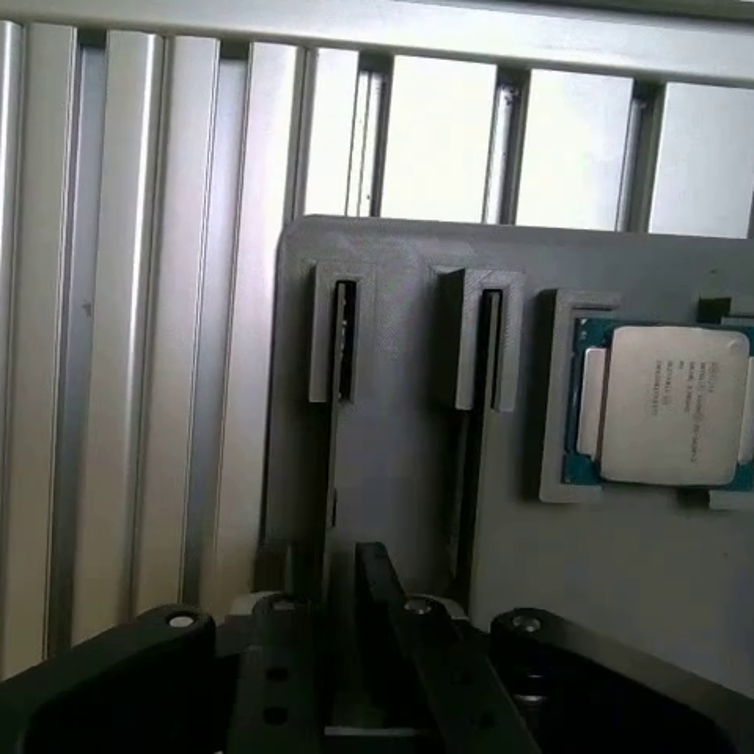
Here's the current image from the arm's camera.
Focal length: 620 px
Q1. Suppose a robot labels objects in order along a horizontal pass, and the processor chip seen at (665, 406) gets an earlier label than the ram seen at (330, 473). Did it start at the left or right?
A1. right

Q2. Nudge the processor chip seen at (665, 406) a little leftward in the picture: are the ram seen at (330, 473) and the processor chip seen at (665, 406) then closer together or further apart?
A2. closer together

